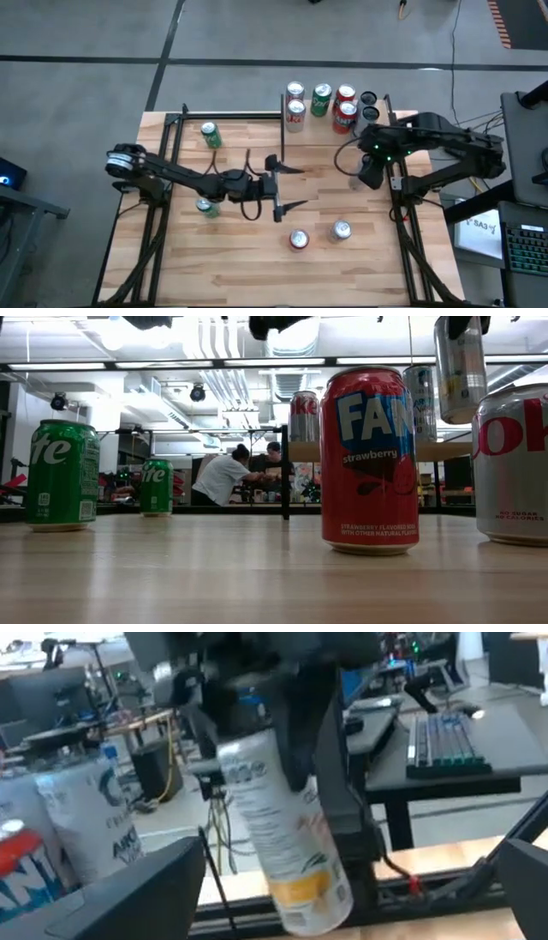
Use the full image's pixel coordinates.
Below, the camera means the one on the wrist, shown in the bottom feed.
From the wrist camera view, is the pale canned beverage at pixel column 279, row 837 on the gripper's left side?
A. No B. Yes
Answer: B. Yes
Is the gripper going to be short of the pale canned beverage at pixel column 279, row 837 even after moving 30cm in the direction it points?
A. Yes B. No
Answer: B. No
